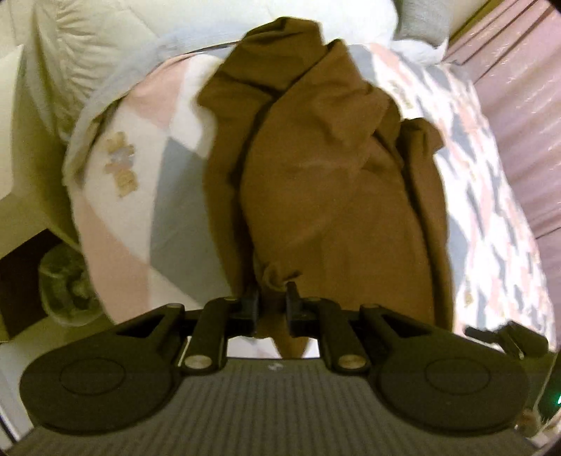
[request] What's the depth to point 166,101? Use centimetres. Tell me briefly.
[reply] In camera coordinates, point 166,101 has a depth of 26.1 centimetres.
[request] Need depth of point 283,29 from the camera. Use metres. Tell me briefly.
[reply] In camera coordinates, point 283,29 has a depth of 0.213 metres.
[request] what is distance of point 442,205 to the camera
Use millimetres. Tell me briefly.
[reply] The camera is separated from point 442,205 by 386 millimetres.
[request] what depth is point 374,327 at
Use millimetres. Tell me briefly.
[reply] The distance between the lens and point 374,327 is 76 millimetres.
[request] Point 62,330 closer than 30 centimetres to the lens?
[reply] no
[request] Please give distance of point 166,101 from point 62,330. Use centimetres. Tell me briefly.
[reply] The Euclidean distance from point 166,101 to point 62,330 measures 78.0 centimetres.
